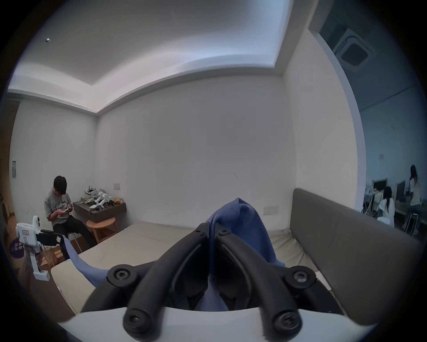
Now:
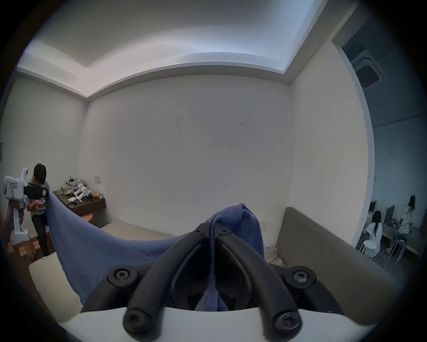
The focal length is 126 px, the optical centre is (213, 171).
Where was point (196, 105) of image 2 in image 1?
[201, 108]
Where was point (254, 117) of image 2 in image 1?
[253, 111]
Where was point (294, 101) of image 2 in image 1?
[287, 92]
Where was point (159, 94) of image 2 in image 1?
[165, 102]
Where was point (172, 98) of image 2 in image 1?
[178, 105]
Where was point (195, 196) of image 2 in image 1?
[210, 187]
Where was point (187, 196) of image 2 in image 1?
[202, 189]
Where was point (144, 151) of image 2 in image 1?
[159, 154]
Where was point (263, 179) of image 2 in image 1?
[268, 165]
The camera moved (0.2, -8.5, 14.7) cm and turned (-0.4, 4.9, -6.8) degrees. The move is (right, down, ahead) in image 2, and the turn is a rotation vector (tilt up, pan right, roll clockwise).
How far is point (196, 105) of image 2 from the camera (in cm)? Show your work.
Match in image 1: (201, 108)
Lens distortion: too large to triangulate
Depth by eye ≈ 118.1 cm
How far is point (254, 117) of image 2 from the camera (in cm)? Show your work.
Match in image 1: (253, 111)
Lens distortion: too large to triangulate
Depth by eye ≈ 113.7 cm
